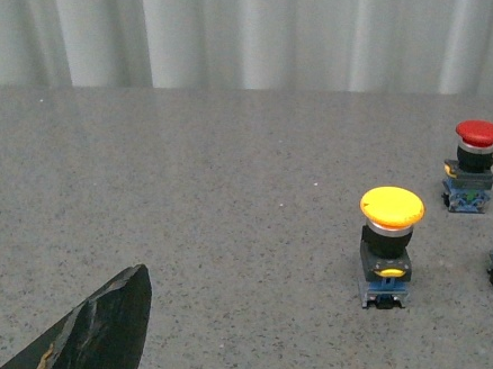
The yellow cap at (x=391, y=207) - right of the hand or not? Return a boolean.
true

What's the approach-axis offset to the yellow cap at (x=391, y=207) from the fingertips?
around 0.152 m

